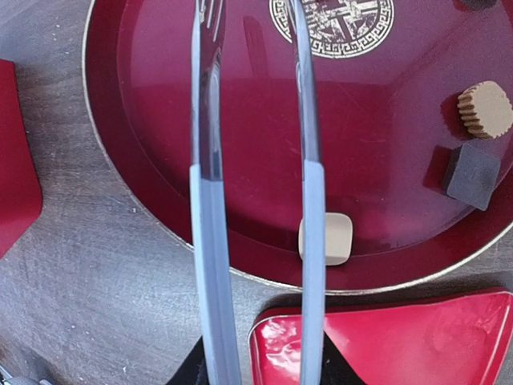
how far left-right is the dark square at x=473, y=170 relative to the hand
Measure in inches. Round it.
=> Right by 4 in
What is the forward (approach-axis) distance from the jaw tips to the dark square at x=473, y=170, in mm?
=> ~37 mm
